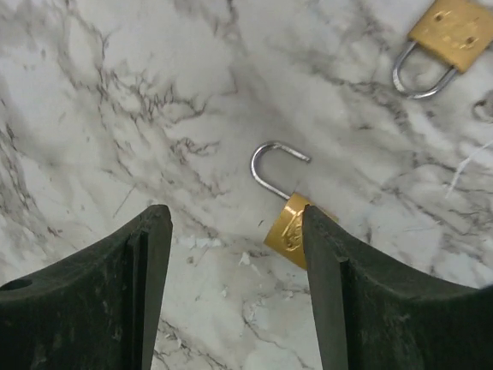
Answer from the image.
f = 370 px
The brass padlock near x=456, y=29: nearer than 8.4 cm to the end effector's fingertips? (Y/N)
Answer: N
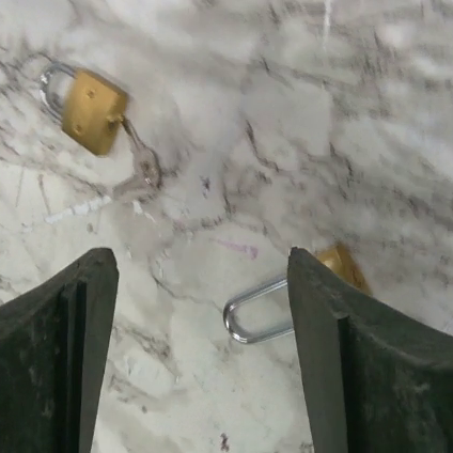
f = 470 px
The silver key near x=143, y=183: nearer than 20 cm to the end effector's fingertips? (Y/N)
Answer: Y
